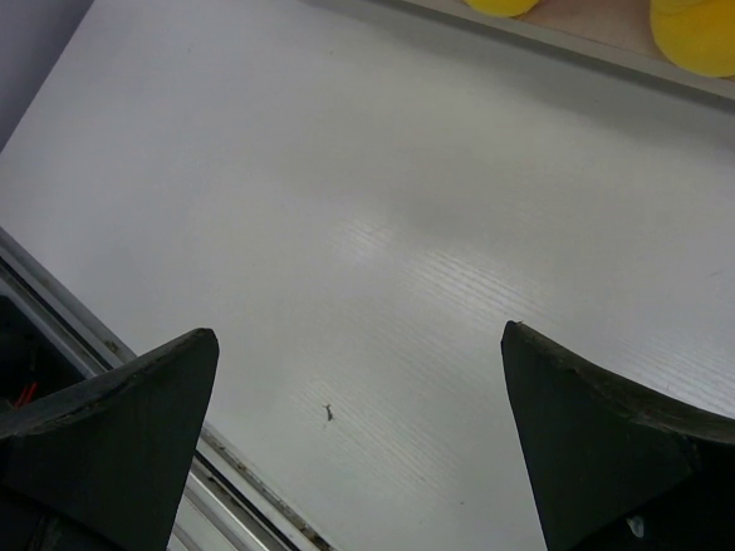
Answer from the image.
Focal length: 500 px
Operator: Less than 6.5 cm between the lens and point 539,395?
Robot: no
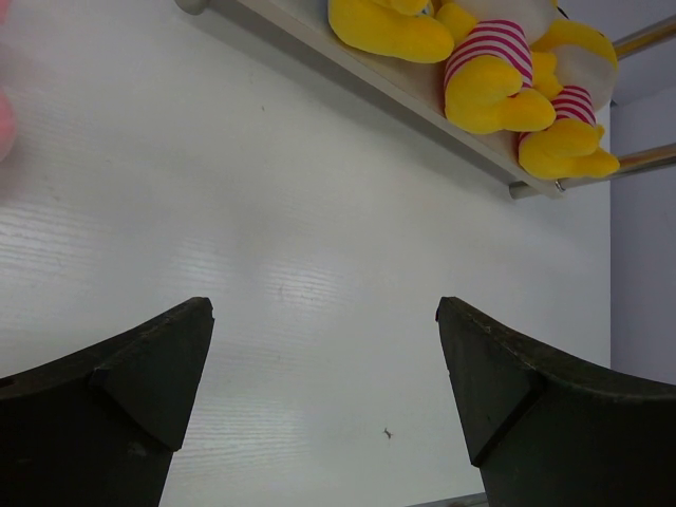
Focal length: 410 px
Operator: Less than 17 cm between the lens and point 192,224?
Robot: no
